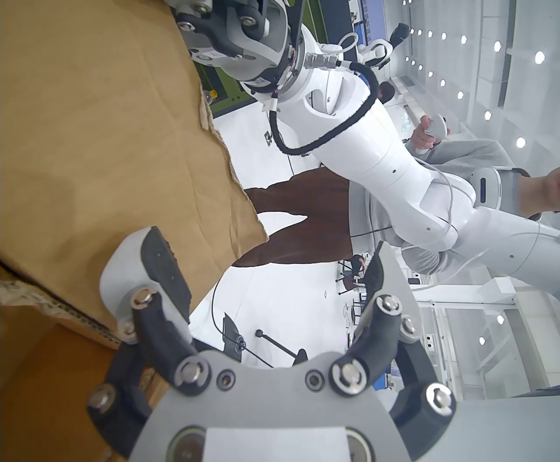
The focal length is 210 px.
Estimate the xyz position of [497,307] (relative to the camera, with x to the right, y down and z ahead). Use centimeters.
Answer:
(392.9, 129.1, 332.2)

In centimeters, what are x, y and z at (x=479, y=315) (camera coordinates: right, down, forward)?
(434.0, 171.4, 405.2)

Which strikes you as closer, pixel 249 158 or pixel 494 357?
pixel 249 158

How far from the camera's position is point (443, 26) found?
3.805m

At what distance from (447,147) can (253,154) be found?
132.3 centimetres

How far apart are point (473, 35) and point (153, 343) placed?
6.024 m

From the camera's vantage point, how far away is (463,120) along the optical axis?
4.170 metres

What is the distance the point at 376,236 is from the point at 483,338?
5535 millimetres

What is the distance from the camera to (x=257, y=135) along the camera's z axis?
1.813m

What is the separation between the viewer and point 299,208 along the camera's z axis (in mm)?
882

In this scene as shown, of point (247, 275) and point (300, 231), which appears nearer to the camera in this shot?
point (300, 231)

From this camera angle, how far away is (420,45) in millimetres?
4708

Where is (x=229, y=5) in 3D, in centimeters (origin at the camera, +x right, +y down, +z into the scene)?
(-2.3, -12.4, 10.5)

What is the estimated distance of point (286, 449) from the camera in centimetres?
4.5

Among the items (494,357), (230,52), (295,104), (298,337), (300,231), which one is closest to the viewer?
(230,52)

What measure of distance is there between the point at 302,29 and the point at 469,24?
5904mm

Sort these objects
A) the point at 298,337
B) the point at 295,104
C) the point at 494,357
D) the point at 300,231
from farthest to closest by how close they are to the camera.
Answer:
1. the point at 494,357
2. the point at 298,337
3. the point at 300,231
4. the point at 295,104

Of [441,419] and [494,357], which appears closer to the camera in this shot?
[441,419]

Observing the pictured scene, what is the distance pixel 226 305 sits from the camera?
136.1cm

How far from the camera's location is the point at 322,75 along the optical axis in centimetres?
20.4

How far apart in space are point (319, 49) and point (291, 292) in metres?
2.255

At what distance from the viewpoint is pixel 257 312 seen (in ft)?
5.485

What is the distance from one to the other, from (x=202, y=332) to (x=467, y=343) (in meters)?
5.838
